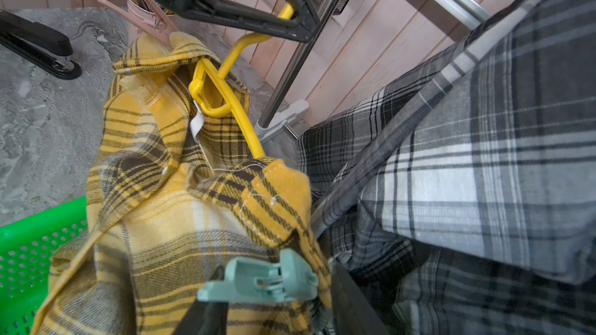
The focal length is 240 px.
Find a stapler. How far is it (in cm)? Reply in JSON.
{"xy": [18, 33], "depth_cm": 39.7}
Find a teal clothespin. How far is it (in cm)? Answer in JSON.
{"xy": [279, 282], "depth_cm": 8.9}
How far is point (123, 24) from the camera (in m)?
0.571
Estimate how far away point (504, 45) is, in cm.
11.1
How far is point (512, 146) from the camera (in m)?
0.105
